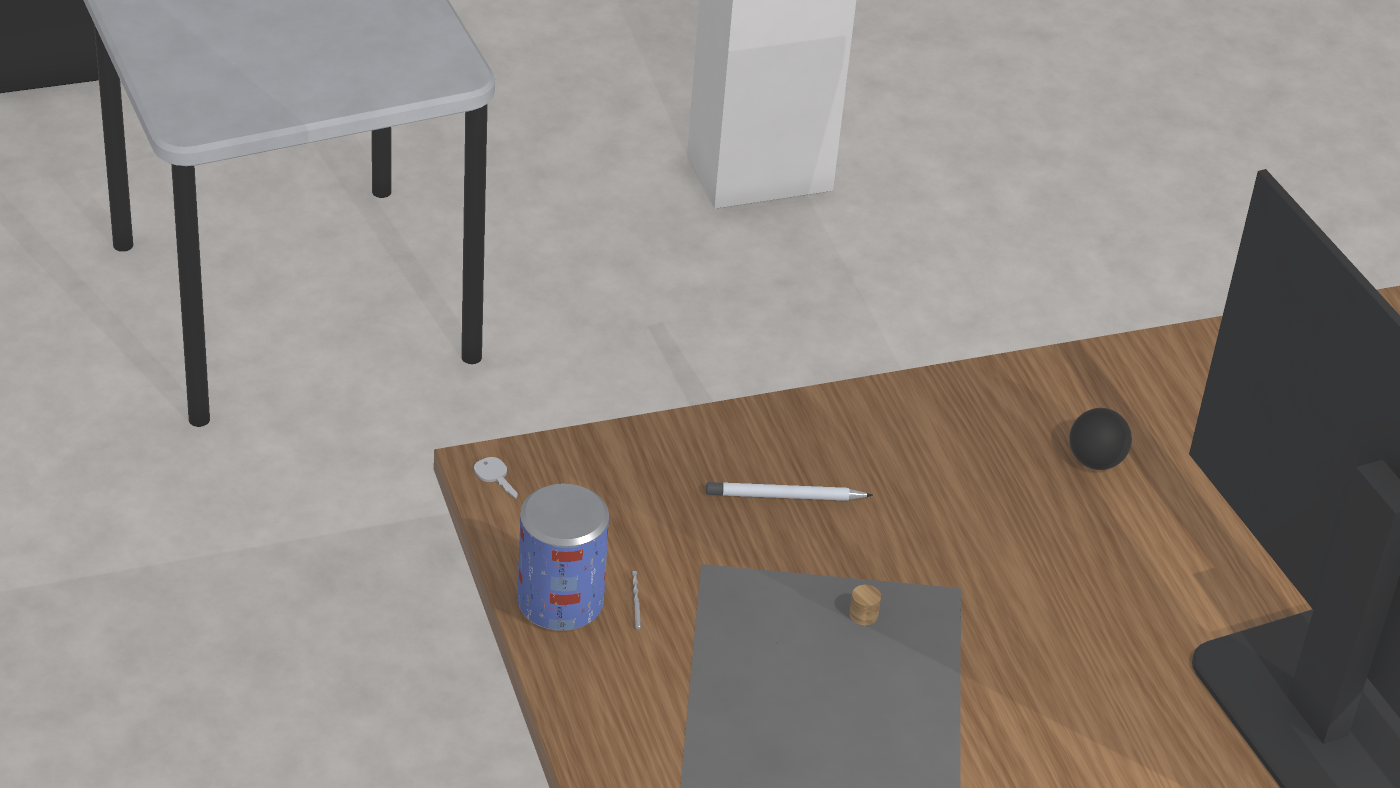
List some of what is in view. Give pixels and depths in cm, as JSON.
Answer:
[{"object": "marker", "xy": [783, 491], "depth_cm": 265.3}, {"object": "key", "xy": [494, 473], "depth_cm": 265.5}]

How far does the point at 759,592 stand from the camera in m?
2.57

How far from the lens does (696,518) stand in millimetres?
2634

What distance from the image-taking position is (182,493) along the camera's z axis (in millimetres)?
3797

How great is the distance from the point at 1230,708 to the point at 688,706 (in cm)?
45.6

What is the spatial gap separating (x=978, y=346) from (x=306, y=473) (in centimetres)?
95.2

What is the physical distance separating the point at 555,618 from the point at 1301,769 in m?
0.63

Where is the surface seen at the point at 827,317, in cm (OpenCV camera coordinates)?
(17.8, -10.7, 413.8)

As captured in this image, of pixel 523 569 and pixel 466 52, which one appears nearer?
pixel 523 569

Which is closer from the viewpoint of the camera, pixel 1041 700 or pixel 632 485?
pixel 1041 700

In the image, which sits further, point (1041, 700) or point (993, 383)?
point (993, 383)

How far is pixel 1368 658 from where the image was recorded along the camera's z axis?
241.2 cm

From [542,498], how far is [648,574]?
14.7 cm

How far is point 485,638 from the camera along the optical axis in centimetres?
364.5

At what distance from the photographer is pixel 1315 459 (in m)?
2.43

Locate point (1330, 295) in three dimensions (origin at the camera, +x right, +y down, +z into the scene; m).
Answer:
(0.500, -0.078, 2.351)

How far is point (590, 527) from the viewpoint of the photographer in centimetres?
246.1

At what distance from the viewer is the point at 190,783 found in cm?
344.5
